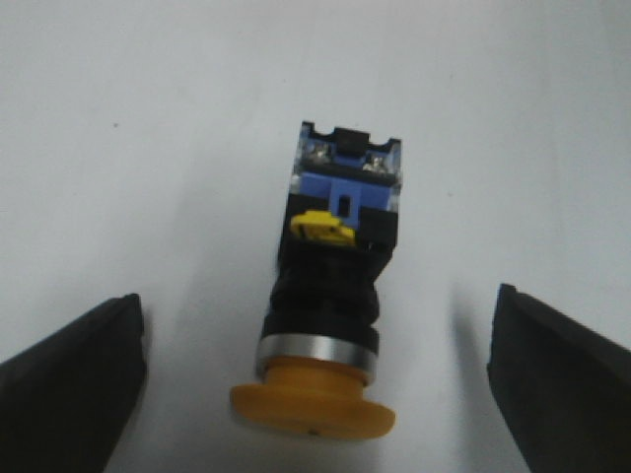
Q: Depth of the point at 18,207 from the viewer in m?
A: 0.153 metres
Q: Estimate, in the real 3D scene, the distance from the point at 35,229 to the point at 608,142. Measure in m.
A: 0.212 metres
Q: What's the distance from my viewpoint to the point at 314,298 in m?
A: 0.114 metres
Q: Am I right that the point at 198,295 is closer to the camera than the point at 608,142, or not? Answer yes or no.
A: yes
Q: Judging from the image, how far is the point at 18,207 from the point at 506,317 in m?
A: 0.145 metres
